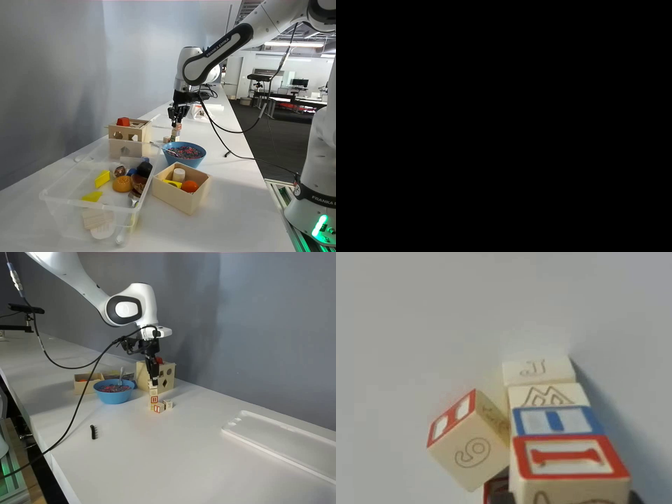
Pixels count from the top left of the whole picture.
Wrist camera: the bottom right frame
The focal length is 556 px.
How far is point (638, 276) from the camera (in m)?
0.24
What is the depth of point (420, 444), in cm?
27.7
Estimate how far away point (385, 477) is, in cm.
28.7
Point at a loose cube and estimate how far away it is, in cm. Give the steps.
Location: (473, 449)
Endpoints: (445, 411), (501, 470)
Size in pixels = √((501 - 445)² + (470 - 411)²) = 81 px
Real size ≈ 3.8 cm
Distance from the camera = focal length × real size / size in pixels = 556 × 3.8 / 81 = 26.1 cm
